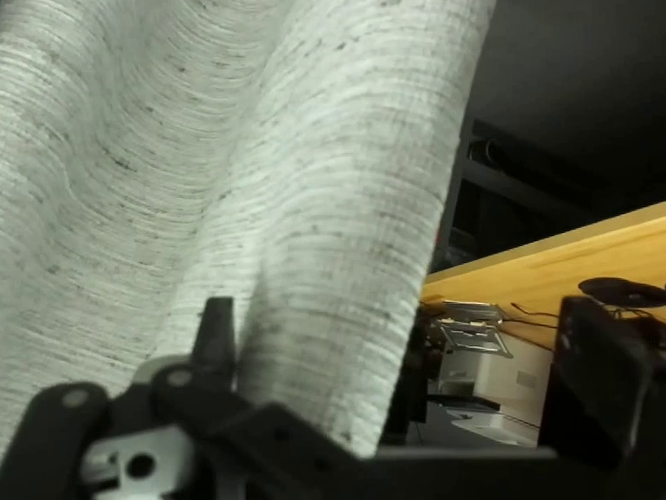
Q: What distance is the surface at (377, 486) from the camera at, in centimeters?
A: 7.9
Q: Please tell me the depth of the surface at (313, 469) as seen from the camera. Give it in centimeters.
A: 8.5
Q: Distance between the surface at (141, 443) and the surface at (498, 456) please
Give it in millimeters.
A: 63
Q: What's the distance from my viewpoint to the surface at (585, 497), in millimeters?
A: 91
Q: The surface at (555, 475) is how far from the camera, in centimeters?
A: 9.6
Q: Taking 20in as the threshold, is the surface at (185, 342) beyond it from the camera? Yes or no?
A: No
